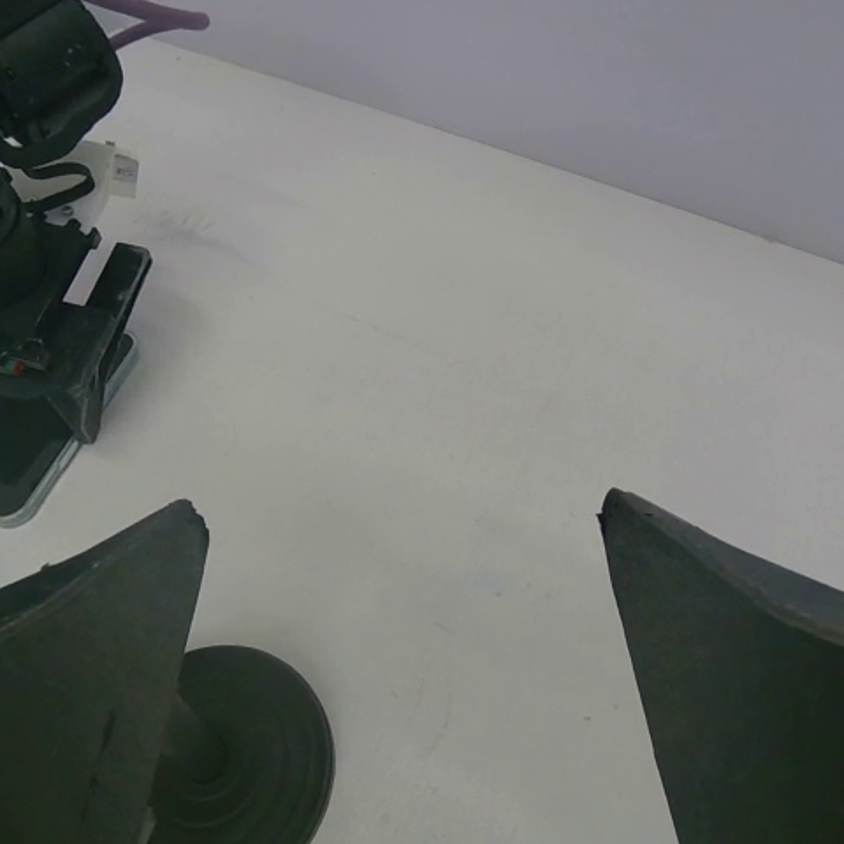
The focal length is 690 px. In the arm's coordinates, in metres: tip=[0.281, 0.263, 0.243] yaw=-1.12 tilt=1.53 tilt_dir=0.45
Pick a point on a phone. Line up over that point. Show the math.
Phone: at (4, 458)
Spot straight below the gripper: (389, 749)
Gap right in the image ~ -0.235 m
Gap up in the image ~ 0.156 m
Image right, in the arm's axes = (cos(yaw), sin(yaw)) = (cos(-1.12), sin(-1.12)) = (0.436, -0.900)
Image up, in the arm's axes = (-sin(yaw), cos(yaw)) = (0.900, 0.436)
Move = gap right * image right + gap up * image up = -0.235 * (0.436, -0.900) + 0.156 * (0.900, 0.436) = (0.038, 0.280) m
Target = tip + move = (0.281, 0.263) + (0.038, 0.280) = (0.319, 0.543) m
Distance to move = sqrt(0.038**2 + 0.280**2) = 0.283 m
Lined up before moving (within 0.02 m)? 0.283 >= 0.02, so no
